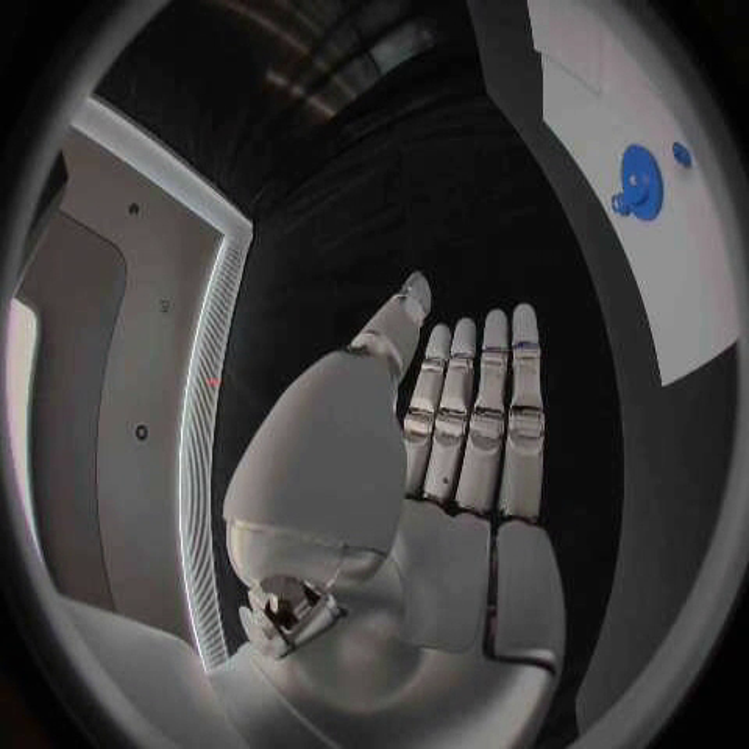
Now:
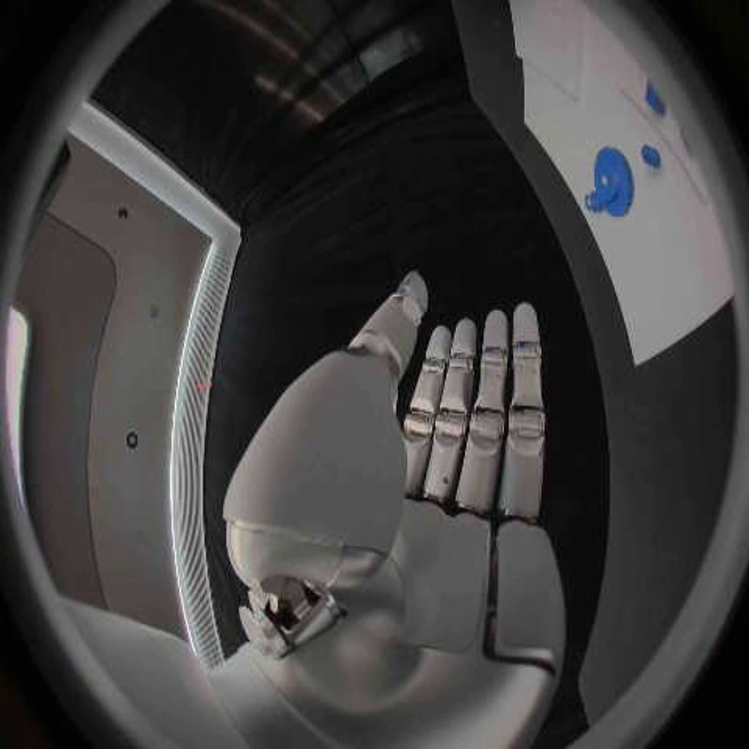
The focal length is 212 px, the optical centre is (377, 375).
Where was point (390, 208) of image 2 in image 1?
[403, 205]
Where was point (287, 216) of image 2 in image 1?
[298, 212]
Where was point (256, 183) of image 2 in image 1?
[267, 180]
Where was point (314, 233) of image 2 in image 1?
[325, 230]
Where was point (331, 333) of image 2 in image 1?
[339, 331]
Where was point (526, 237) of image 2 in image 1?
[542, 238]
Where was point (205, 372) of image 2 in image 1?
[215, 367]
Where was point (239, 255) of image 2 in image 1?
[250, 251]
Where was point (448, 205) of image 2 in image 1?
[462, 203]
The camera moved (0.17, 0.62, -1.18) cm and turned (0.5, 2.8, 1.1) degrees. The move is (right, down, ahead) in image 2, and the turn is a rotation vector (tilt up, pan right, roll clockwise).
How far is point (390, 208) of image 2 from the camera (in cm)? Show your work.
In image 1: (403, 205)
Lens distortion: too large to triangulate
Depth by eye ≈ 72.0 cm
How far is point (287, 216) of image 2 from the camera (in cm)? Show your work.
In image 1: (298, 212)
Lens distortion: too large to triangulate
Depth by eye ≈ 103.9 cm
